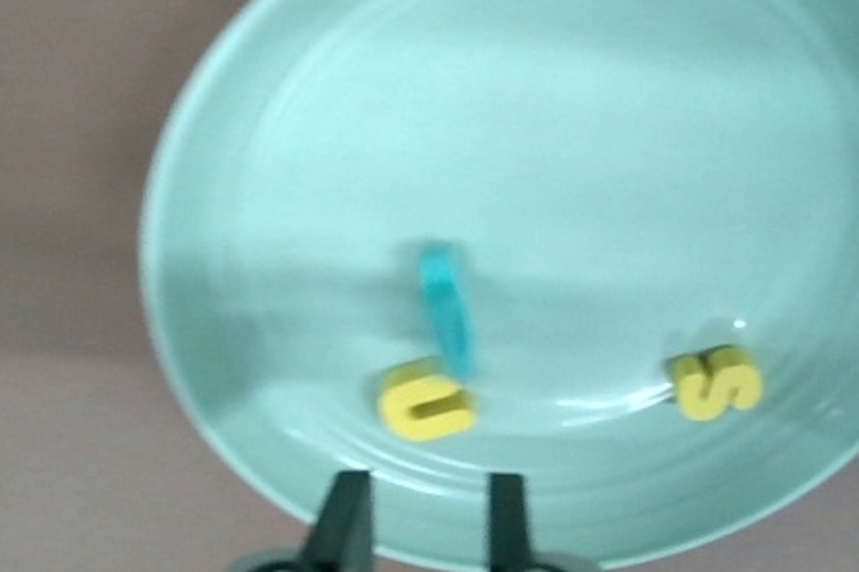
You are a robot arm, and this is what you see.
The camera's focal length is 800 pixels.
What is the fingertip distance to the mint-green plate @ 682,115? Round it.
11 centimeters
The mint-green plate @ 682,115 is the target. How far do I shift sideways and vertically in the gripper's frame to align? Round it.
right 6 centimeters and up 8 centimeters
